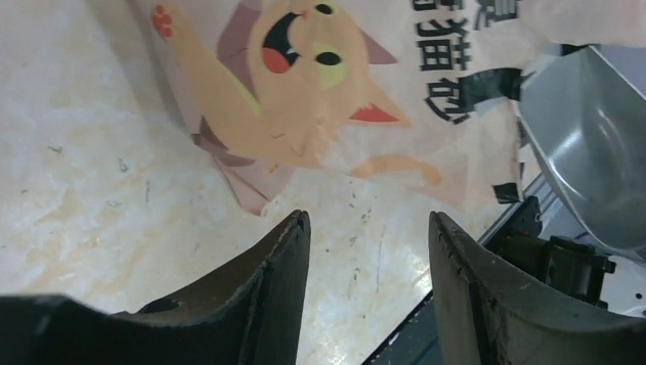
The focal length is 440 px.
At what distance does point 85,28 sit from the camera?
277mm

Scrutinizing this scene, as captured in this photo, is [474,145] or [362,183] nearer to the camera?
[474,145]

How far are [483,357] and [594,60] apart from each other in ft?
0.775

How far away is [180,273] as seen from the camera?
344 millimetres

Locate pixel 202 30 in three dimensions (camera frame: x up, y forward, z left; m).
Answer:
(0.082, 0.241, 0.064)

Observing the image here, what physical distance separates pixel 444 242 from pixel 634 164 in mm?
239

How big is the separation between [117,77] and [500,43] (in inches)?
9.19

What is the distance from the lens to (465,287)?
87 millimetres

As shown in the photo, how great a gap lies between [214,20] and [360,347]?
373mm

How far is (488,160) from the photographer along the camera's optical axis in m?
0.264

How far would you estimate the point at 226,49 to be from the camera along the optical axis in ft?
0.789

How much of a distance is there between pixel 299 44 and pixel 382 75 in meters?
0.046

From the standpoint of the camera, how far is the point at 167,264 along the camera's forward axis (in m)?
0.336

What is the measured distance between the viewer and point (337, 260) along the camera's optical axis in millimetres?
436

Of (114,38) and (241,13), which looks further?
(114,38)

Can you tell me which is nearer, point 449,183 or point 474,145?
point 474,145

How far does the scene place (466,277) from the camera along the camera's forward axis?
8.9 centimetres

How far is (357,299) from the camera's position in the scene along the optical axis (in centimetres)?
46.4

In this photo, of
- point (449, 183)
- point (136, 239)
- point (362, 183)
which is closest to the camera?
point (449, 183)

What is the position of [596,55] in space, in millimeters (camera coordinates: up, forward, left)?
(74, 239, -159)

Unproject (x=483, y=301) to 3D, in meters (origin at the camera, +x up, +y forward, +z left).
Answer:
(-0.021, 0.077, -0.029)

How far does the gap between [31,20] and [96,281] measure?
0.165m

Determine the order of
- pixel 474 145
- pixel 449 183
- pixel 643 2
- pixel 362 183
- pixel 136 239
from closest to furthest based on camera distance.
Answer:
pixel 643 2, pixel 474 145, pixel 449 183, pixel 136 239, pixel 362 183
